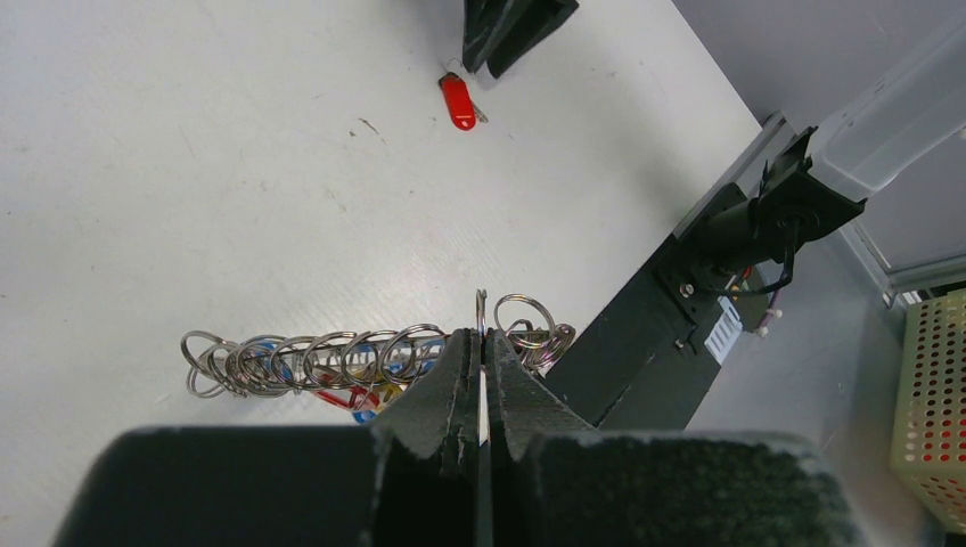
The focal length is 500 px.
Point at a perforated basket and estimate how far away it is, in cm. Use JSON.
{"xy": [927, 464], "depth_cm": 55.1}
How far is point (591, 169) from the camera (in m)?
0.482
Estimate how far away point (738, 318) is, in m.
0.524
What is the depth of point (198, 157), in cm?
31.3
